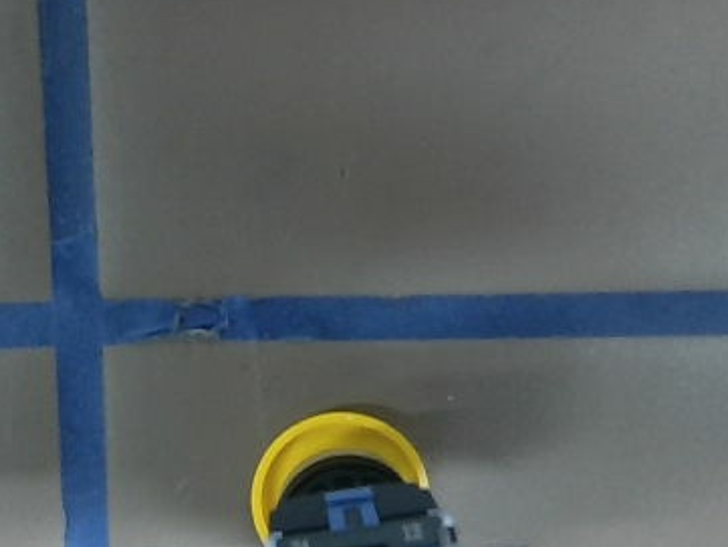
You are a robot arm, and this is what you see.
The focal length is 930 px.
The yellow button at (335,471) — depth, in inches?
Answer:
8
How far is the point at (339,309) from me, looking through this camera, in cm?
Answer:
21
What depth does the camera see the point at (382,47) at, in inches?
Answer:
8
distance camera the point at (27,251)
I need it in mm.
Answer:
195
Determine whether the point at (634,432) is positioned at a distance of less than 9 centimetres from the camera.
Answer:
no
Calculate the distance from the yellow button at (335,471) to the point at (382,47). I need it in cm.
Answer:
9
